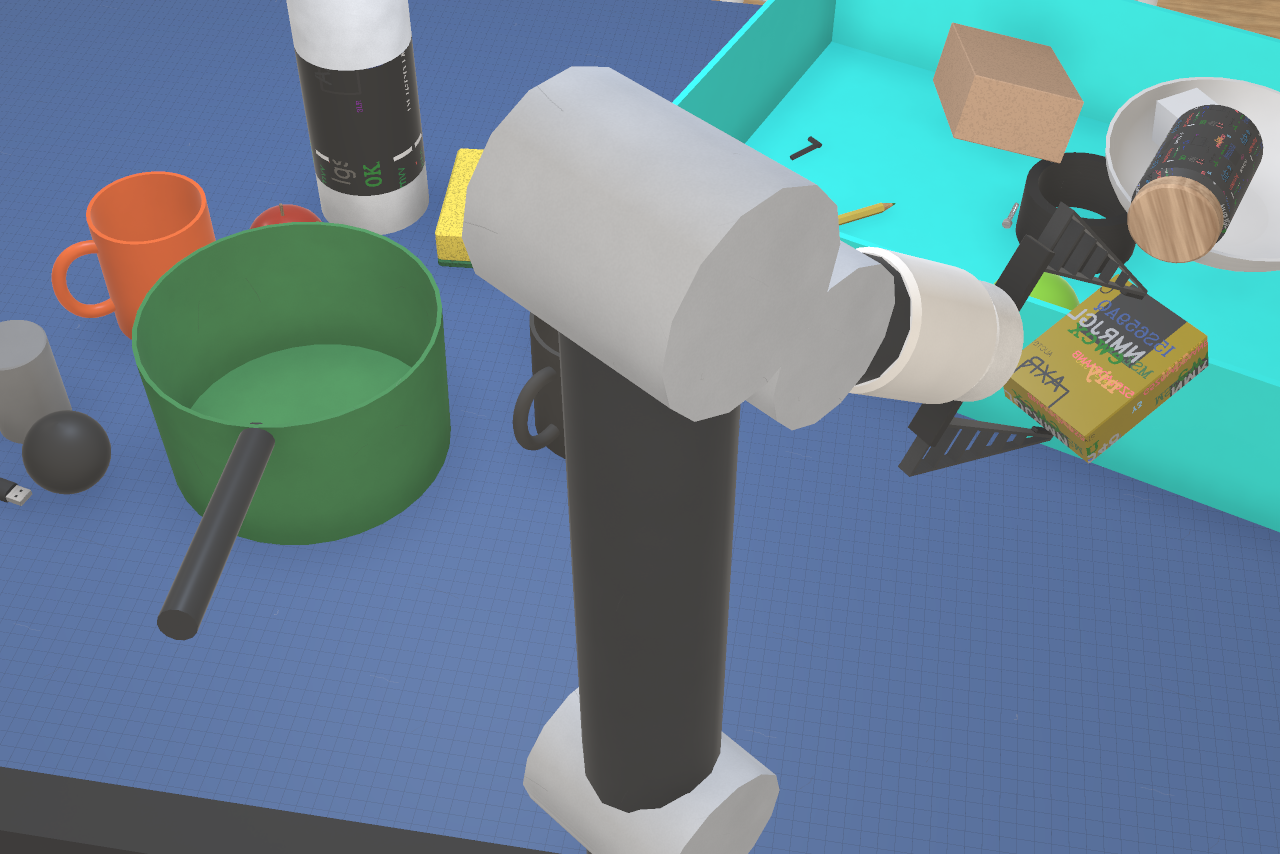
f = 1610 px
What depth does the camera see point x=51, y=593 at? Give it in inches. Roughly is fine. Say it as you would aloud. Answer: forty-one inches
Could you estimate how far point x=224, y=249 is from the camera? Give it in inches. Roughly is fine. Say it as you would aloud. Answer: forty-four inches
Tell me how much more distant the cylinder located at x=27, y=379 is than point x=695, y=818. Give it in inches. Roughly is fine. Say it as you would aloud. Answer: fifteen inches
Would you say the box located at x=1006, y=93 is behind the ball located at x=66, y=452, depth-wise, from the camera's view? Answer: yes
